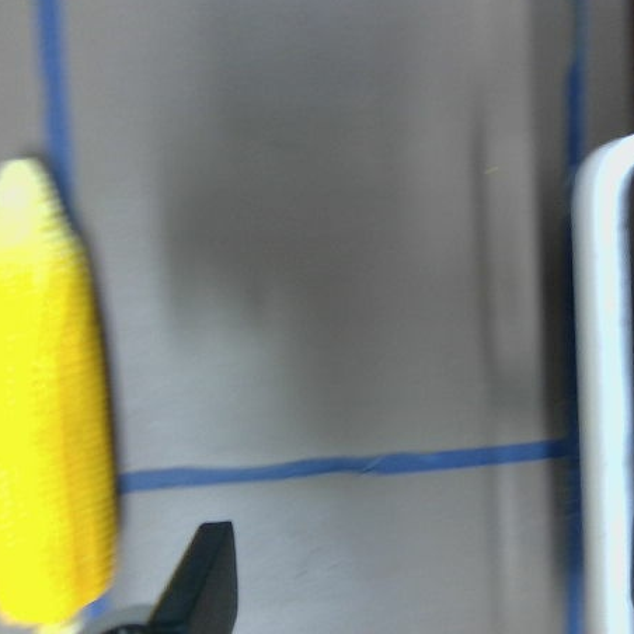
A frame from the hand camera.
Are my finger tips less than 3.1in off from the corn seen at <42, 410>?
nope

